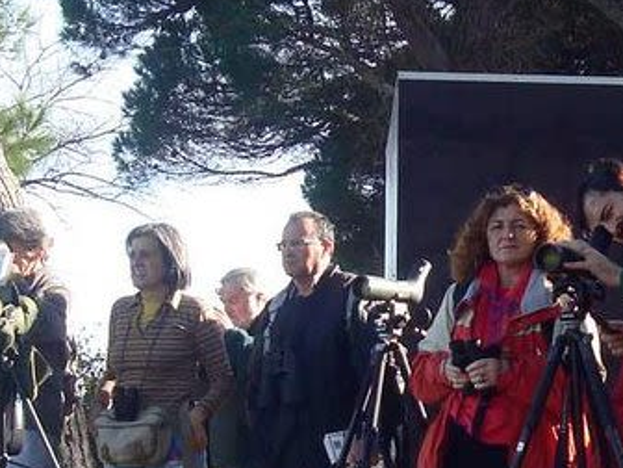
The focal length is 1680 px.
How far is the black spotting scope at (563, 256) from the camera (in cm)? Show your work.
Endpoints: (536, 265), (612, 239)
Real size ≈ 22.2 cm
Size in pixels = √((612 − 536)² + (265 − 239)²) = 80 px
Depth = focal length × real size ÷ size in pixels = 1680 × 22.2 ÷ 80 = 466.2 cm
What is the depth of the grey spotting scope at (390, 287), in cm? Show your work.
Endpoints: (352, 289), (431, 270)
Real size ≈ 27.0 cm
Size in pixels = √((431 − 352)² + (289 − 270)²) = 81 px
Depth = focal length × real size ÷ size in pixels = 1680 × 27.0 ÷ 81 = 560.0 cm
